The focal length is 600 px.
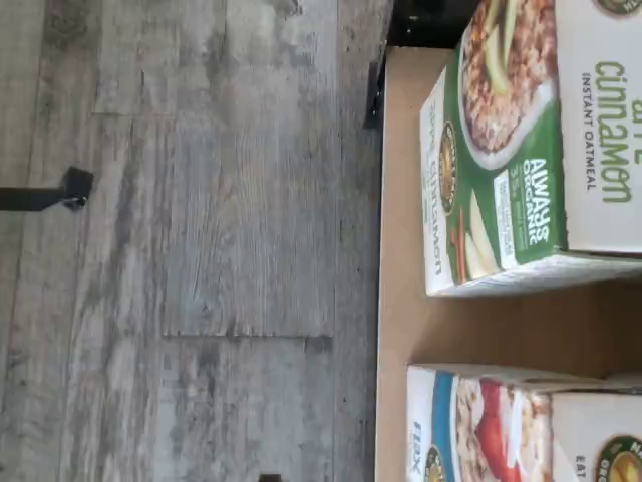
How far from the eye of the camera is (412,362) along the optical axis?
388 millimetres

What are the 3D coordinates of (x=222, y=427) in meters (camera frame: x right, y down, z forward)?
(-0.080, 0.131, 0.455)

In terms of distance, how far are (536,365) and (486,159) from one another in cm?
18.4

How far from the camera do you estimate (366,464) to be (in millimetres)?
453

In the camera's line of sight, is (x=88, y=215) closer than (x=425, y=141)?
No

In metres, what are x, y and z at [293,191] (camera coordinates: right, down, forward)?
(-0.029, -0.049, 0.486)

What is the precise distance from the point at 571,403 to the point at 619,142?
86 mm

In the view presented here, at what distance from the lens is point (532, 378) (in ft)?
0.762

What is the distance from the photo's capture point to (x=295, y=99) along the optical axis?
19.65 inches

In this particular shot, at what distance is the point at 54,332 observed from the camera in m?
0.467

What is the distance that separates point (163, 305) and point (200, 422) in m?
0.093

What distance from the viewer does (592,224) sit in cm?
19.6

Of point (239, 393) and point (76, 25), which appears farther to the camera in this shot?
point (76, 25)

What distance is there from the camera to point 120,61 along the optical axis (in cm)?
50.4

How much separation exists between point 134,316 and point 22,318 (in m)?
0.086

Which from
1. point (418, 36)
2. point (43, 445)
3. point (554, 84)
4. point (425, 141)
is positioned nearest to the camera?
point (554, 84)

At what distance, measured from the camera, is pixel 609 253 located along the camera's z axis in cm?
19.6

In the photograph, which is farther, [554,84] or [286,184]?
[286,184]

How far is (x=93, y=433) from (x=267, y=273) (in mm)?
174

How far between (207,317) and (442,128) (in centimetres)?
23.9

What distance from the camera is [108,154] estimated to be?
19.32 inches

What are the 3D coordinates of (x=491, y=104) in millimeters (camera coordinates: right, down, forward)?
(67, -61, 252)

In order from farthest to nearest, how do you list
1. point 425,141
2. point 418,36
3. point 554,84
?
1. point 418,36
2. point 425,141
3. point 554,84
